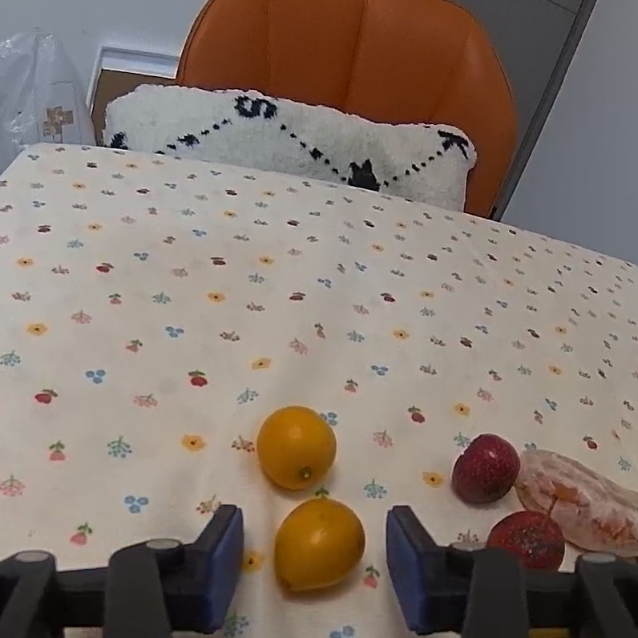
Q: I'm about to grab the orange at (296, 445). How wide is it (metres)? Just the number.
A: 0.024
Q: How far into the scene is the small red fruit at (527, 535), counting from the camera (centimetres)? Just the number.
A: 17.6
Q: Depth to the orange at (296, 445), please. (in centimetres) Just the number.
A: 17.9
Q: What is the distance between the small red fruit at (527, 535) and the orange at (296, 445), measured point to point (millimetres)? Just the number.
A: 79
